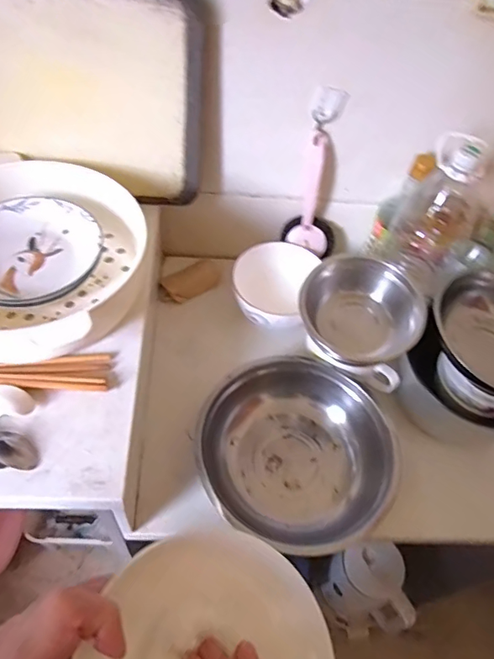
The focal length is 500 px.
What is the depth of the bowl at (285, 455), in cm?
66.4
